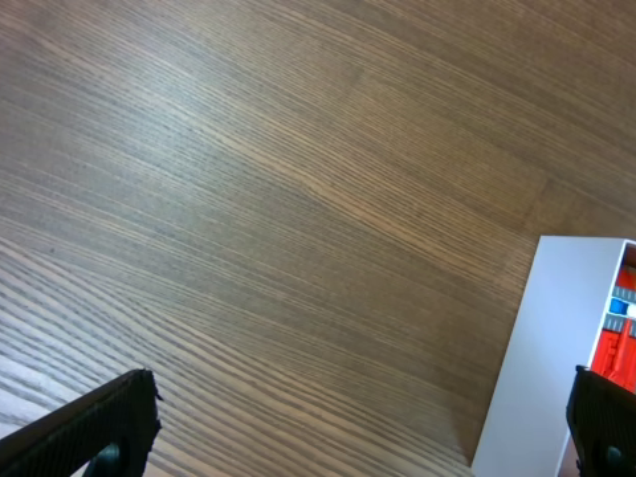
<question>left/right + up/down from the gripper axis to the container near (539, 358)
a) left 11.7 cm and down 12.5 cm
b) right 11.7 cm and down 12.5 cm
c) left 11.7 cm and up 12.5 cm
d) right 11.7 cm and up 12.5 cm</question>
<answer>b) right 11.7 cm and down 12.5 cm</answer>
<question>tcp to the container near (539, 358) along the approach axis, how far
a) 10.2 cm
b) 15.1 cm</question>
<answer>b) 15.1 cm</answer>
